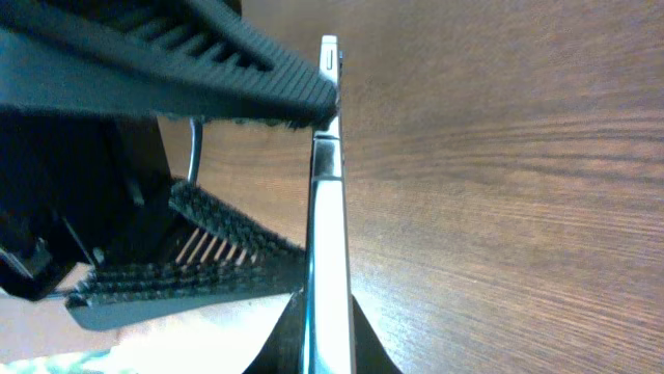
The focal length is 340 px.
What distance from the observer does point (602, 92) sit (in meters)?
0.187

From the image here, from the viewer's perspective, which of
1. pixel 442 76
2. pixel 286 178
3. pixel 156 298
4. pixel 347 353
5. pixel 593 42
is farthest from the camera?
pixel 286 178

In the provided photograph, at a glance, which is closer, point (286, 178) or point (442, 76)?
point (442, 76)

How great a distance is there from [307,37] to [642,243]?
0.351 metres

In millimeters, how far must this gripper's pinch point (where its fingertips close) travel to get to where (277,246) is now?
39

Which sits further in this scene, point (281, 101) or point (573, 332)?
point (573, 332)

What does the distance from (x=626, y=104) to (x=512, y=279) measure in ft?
0.376

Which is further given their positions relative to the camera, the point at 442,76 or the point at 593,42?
the point at 442,76

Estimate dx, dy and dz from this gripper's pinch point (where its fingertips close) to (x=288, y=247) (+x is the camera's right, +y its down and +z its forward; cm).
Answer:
(-1.5, -1.2, 3.2)

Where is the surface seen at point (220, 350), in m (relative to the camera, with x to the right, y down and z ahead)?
(-0.136, 0.206, 0.421)

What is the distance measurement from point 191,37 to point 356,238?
241 mm

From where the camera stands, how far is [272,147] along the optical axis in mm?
405

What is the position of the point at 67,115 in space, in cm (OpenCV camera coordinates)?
(-8.0, -2.2, 10.2)

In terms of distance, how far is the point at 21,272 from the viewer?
10.7 cm

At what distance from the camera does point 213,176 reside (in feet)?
1.658

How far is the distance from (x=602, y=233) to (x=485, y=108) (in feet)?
0.337

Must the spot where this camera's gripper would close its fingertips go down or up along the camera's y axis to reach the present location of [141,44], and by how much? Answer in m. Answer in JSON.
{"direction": "up", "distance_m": 0.060}

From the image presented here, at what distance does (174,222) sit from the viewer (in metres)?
0.137

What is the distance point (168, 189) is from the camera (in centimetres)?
14.6

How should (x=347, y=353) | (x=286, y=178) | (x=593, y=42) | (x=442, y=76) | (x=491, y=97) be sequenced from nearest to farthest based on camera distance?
(x=347, y=353) → (x=593, y=42) → (x=491, y=97) → (x=442, y=76) → (x=286, y=178)

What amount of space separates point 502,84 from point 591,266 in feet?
0.405

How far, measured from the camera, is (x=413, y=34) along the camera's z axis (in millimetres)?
285

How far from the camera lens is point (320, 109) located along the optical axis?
0.070m

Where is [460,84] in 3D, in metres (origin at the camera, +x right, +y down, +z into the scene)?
(0.097, -0.075, 0.248)

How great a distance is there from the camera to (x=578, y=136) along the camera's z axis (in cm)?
19.2

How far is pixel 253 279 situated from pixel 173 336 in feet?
1.638

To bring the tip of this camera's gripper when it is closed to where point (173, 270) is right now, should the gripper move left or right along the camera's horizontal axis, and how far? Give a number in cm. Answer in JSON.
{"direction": "left", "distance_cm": 5.5}
